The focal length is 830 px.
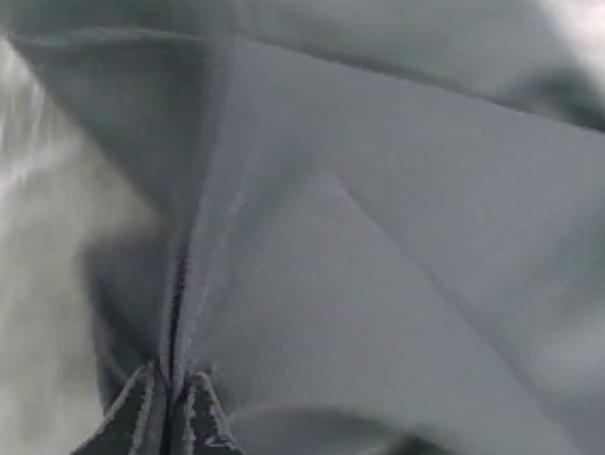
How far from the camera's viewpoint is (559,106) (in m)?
0.25

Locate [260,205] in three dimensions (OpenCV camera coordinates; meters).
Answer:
(-0.011, -0.005, 0.212)

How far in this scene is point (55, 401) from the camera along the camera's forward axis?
196 millimetres

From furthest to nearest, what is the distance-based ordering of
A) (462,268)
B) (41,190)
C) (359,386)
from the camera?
(462,268)
(359,386)
(41,190)

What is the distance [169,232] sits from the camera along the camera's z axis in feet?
0.66

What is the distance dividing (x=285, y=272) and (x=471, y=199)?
2.44 inches

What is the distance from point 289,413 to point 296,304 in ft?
0.09

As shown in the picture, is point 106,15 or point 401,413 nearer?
point 106,15

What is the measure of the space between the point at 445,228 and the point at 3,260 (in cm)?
12.2

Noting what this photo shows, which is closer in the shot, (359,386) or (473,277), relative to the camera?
(359,386)

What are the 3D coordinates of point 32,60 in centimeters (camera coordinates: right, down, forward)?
(-6.1, -3.8, 18.4)

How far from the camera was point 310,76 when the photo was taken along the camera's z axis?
0.716ft

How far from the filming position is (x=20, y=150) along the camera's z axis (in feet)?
0.61

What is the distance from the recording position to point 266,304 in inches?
8.18

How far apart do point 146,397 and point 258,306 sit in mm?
82

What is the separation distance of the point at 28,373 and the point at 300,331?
0.225 ft

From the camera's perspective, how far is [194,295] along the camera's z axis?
19.4 centimetres

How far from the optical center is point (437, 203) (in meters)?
0.24

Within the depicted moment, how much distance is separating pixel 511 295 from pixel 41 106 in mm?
145

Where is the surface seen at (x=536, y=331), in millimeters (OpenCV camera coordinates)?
(70, 32, 255)

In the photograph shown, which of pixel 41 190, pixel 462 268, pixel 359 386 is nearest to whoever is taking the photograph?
pixel 41 190

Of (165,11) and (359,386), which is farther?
(359,386)

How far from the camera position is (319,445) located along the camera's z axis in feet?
0.71
